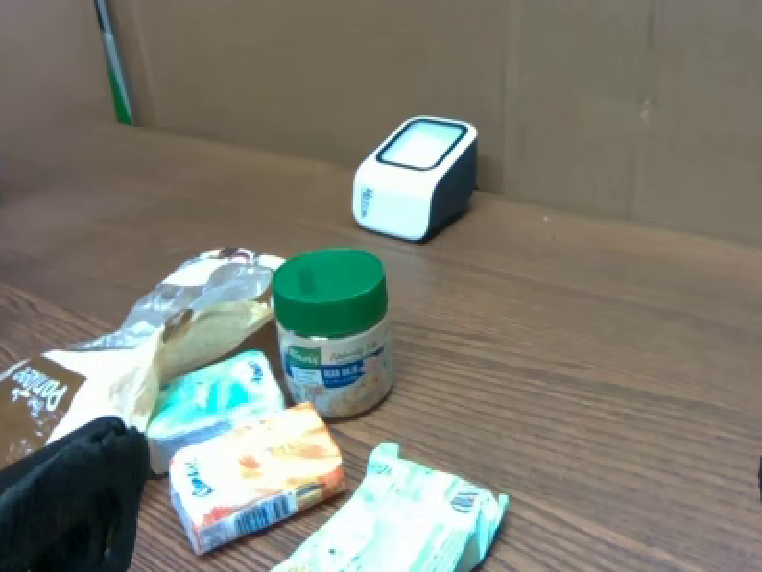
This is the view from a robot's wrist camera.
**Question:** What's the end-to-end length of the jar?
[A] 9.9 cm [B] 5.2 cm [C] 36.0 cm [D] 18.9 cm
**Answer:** [A]

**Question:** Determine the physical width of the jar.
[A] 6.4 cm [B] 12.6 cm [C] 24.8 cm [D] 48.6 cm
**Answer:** [A]

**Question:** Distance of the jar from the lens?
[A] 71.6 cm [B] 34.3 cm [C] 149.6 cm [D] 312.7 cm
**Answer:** [B]

